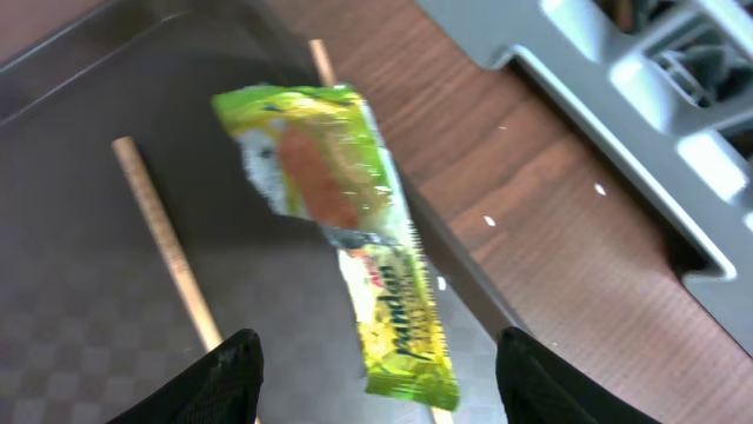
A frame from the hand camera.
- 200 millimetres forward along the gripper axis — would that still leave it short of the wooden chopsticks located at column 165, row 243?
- No.
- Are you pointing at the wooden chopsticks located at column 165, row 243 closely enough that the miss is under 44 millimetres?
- No.
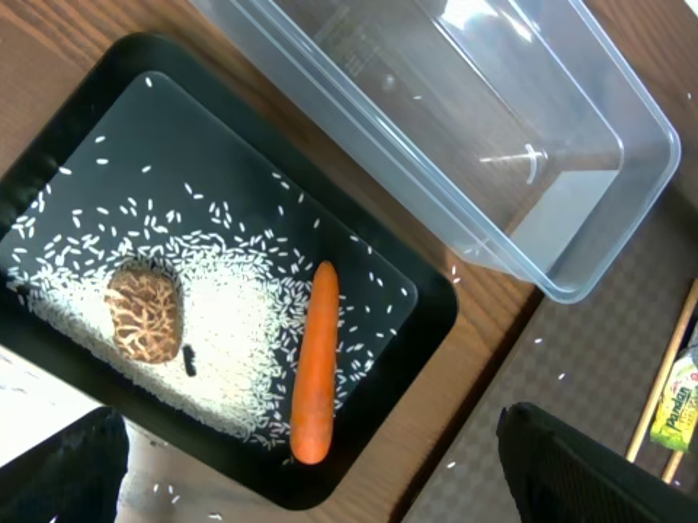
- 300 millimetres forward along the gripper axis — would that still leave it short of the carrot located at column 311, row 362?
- No.
